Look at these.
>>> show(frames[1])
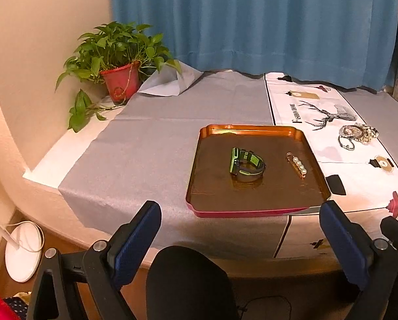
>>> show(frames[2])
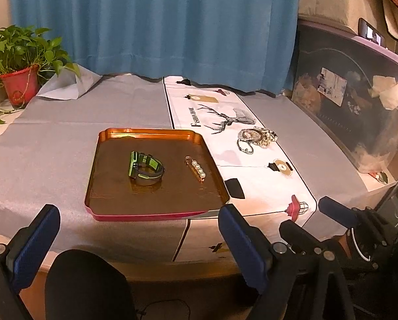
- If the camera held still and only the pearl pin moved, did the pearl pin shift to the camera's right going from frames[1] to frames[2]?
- No
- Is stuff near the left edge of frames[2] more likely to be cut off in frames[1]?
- No
